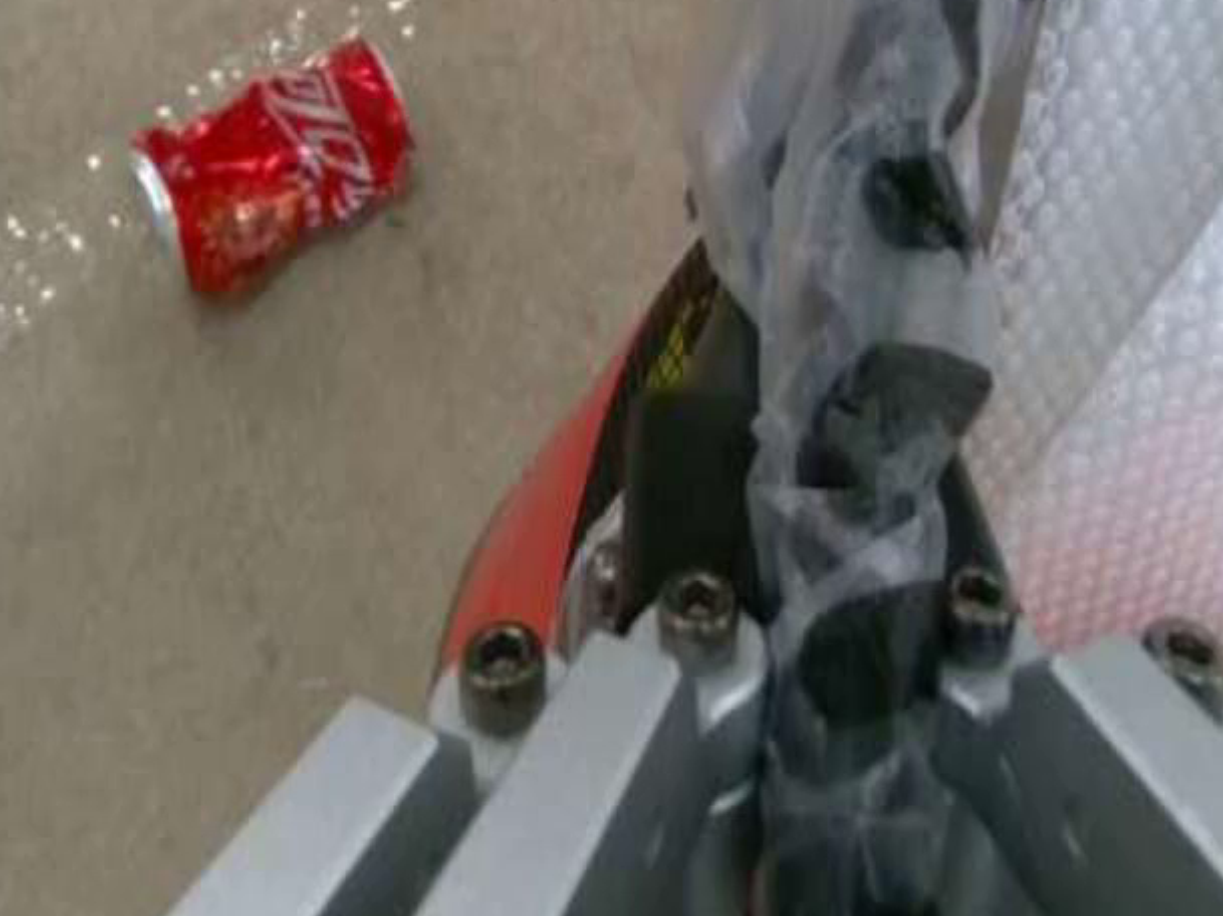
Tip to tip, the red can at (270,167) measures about 12.0cm.
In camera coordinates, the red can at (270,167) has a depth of 47.0cm.
